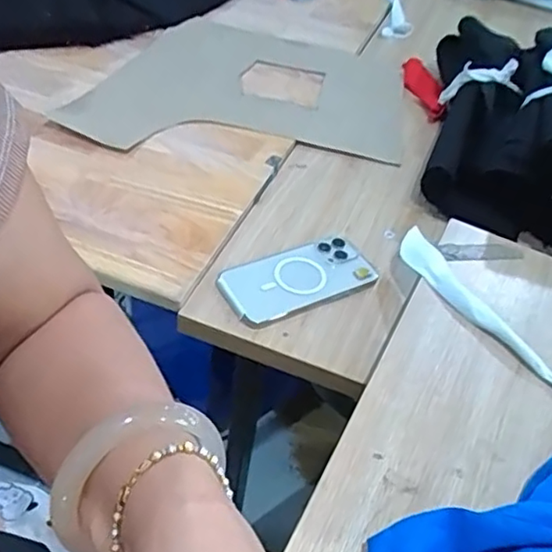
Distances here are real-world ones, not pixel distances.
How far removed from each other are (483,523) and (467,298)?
24.5 cm

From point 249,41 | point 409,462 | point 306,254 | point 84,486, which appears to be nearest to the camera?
point 84,486

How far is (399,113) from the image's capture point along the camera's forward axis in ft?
3.146

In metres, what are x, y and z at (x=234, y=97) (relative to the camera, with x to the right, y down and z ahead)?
(-0.061, -0.263, 0.901)

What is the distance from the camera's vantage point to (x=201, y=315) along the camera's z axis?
58.1cm

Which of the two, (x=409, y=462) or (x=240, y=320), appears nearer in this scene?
(x=409, y=462)

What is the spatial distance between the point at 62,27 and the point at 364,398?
747 millimetres

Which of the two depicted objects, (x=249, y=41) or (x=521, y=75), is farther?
(x=249, y=41)

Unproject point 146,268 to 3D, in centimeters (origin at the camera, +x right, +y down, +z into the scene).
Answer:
(-12.8, -0.7, 60.5)

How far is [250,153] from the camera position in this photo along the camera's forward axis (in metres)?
0.774

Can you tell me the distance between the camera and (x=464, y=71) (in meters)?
0.848

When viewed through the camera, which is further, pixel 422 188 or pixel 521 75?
pixel 521 75

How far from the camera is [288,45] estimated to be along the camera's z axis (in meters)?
1.042

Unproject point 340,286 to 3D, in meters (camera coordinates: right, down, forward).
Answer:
(0.066, 0.011, 0.627)

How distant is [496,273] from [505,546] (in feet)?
1.034

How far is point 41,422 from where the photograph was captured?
27.8cm

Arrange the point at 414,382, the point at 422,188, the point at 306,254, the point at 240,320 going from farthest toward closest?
the point at 422,188, the point at 306,254, the point at 240,320, the point at 414,382

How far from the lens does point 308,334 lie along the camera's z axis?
22.86 inches

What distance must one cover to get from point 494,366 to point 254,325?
223 mm

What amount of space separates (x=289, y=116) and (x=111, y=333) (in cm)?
63.8

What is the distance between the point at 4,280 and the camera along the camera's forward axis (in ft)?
0.944

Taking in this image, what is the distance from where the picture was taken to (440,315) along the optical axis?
569mm

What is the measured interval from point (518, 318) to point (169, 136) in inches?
18.64
